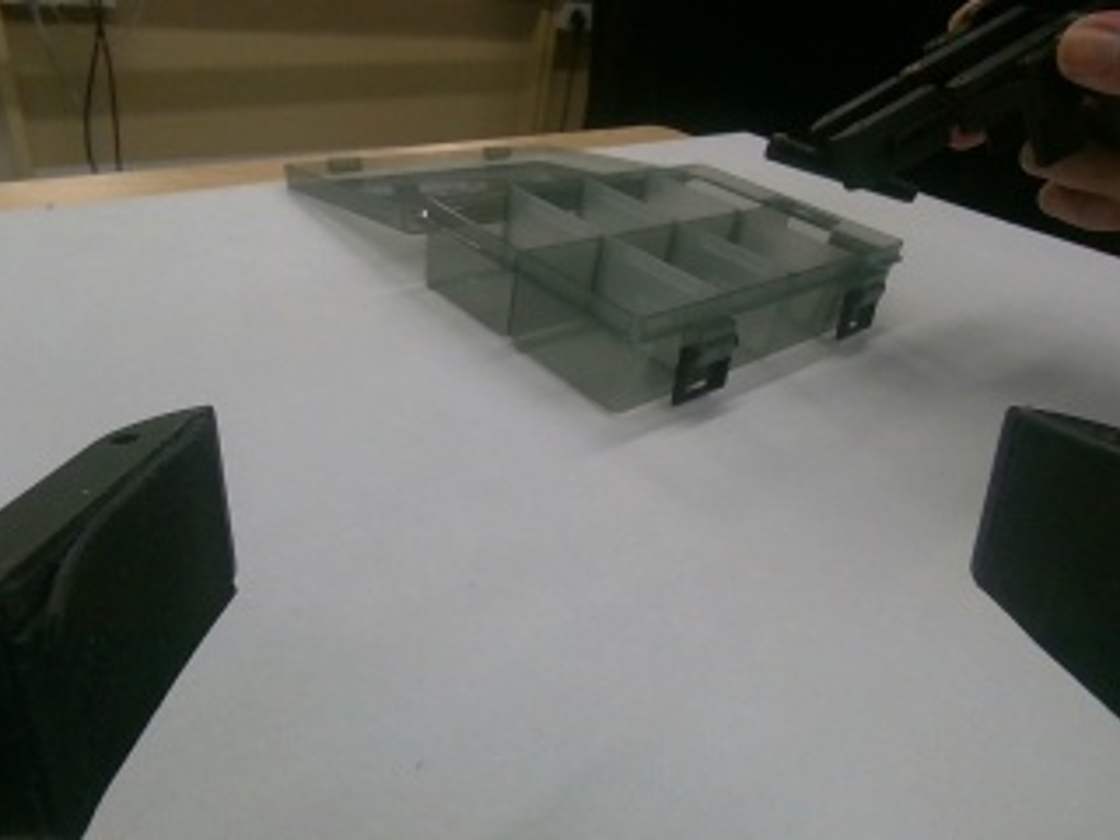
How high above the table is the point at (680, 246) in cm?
3.3 centimetres.
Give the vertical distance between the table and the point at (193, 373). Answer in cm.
0.0 centimetres.
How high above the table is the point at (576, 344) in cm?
1.9 centimetres.
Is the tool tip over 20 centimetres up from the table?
No.
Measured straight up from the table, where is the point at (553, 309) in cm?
2.7 centimetres.
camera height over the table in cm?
15.5 centimetres.
